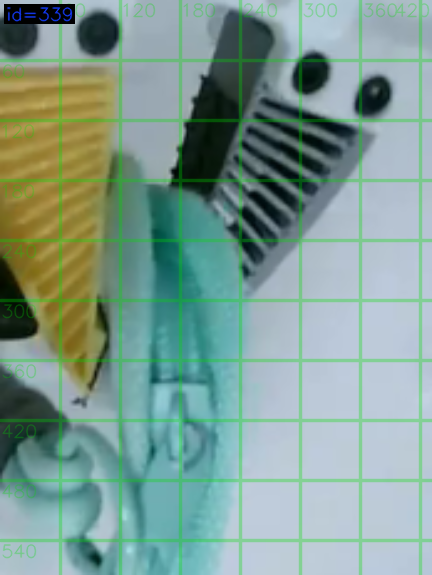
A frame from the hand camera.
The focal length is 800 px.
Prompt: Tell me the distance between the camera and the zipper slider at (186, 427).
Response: About 12.1 cm.

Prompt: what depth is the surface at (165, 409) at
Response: Depth: 12.2 cm.

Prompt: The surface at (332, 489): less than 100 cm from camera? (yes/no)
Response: Yes

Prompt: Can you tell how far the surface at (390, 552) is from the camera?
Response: Estimated at 45.5 cm.

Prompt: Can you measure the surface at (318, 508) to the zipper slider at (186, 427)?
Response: roughly 31.9 cm

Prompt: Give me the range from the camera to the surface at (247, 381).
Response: Somewhere near 37.8 cm.

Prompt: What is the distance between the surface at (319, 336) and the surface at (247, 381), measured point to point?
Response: About 4.4 cm apart.

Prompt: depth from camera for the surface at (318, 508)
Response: Roughly 41.9 cm.

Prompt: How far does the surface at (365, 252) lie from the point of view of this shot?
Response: The surface at (365, 252) sits about 39.8 cm away.

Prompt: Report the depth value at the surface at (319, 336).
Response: I'd say 39.5 cm.

